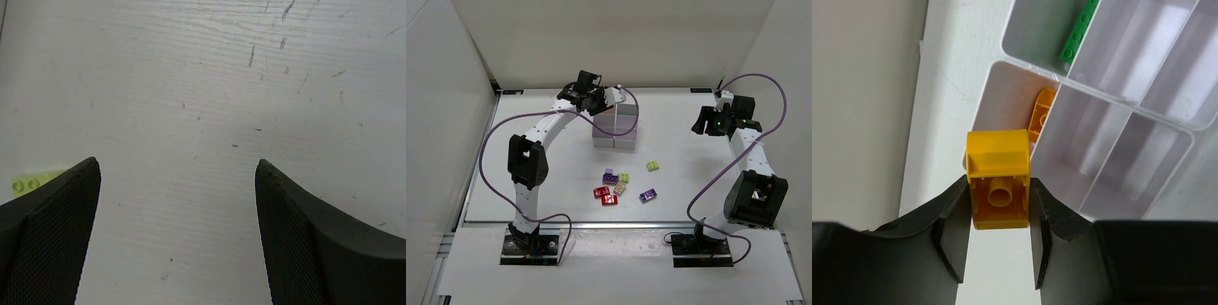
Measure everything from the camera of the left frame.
Judging from the image, how far is point (x=68, y=206) from point (x=327, y=33)?
a) 23.3 cm b) 6.8 cm c) 10.3 cm d) 15.5 cm
-> a)
So is point (x=98, y=226) further from the camera than 20 cm, would you say?
a) Yes b) No
-> a)
Where along the depth axis is point (x=349, y=164), counting from the camera?
a) 112.1 cm b) 56.6 cm c) 28.6 cm
-> c)
Who's farther from the camera here, point (x=327, y=33) or point (x=268, y=253)?
a) point (x=327, y=33) b) point (x=268, y=253)
-> a)
So is point (x=190, y=18) further from the camera than 20 cm, would you say?
a) Yes b) No
-> a)
